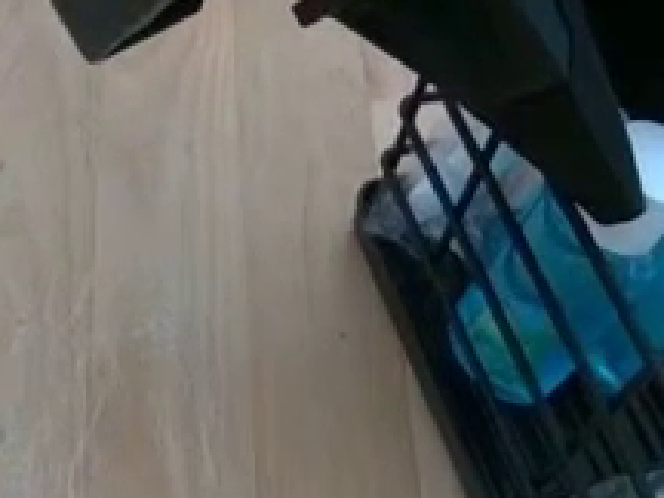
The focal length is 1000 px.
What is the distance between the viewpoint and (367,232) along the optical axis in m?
0.315

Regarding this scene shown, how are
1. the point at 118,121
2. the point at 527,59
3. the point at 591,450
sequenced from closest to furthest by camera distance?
the point at 527,59 < the point at 591,450 < the point at 118,121

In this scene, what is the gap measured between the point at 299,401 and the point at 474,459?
0.054 m

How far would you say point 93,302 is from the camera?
294mm

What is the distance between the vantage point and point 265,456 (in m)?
0.275

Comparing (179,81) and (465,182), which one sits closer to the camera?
(465,182)

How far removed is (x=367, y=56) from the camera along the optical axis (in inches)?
14.79

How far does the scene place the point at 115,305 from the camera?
0.966ft

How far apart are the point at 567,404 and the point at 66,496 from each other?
13.5 cm

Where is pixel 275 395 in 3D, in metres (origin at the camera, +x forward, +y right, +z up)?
(0.287, -0.017, -0.043)

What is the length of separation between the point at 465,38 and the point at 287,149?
0.510ft

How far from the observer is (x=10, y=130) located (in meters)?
0.325

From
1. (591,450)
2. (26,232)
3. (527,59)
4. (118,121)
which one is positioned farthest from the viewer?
(118,121)

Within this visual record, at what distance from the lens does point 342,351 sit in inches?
11.84

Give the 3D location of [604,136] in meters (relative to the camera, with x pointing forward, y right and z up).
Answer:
(0.192, 0.052, 0.021)

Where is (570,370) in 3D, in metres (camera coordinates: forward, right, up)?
(0.251, 0.061, -0.031)

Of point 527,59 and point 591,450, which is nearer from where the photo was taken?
point 527,59

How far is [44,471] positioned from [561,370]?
0.139 meters

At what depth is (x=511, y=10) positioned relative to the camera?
0.591ft

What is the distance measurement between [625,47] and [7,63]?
212mm

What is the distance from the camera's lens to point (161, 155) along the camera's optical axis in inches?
13.02

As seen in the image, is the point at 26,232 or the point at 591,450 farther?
the point at 26,232

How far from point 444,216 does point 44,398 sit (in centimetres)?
12.2
